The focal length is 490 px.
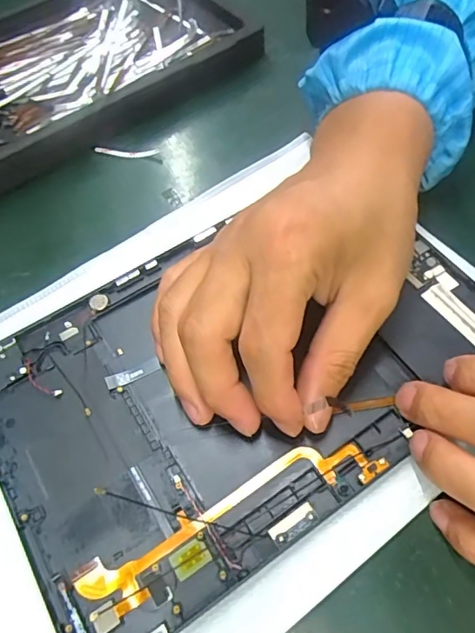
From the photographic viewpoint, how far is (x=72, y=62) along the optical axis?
0.340 m

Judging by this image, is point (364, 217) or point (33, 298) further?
point (33, 298)

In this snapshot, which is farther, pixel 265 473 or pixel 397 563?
pixel 265 473

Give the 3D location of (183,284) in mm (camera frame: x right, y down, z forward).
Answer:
(-23, -14, 212)

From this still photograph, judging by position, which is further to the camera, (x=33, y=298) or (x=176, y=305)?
(x=33, y=298)

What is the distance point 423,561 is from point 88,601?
0.130 m

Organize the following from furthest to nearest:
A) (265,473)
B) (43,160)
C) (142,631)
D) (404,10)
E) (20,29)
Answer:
1. (20,29)
2. (43,160)
3. (404,10)
4. (265,473)
5. (142,631)

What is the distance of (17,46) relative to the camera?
363 mm

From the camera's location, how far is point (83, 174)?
1.024 feet

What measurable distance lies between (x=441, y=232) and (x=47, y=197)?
0.233 metres

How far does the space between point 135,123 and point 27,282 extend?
0.127 m

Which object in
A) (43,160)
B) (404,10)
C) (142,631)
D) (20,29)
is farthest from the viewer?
(20,29)

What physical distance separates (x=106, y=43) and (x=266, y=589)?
1.159 ft

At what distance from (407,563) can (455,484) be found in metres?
0.042

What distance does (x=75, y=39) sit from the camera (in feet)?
1.170

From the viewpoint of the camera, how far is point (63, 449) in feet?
0.724

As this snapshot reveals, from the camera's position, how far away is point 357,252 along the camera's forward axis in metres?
0.197

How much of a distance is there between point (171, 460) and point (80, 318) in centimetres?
9.0

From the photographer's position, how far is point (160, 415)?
22.8cm

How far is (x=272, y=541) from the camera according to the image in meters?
0.196

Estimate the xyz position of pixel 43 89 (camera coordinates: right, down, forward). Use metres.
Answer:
(-0.130, -0.152, 0.330)

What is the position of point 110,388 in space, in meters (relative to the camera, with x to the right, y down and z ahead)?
(-0.060, 0.034, 0.234)

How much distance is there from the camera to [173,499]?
20.7 cm
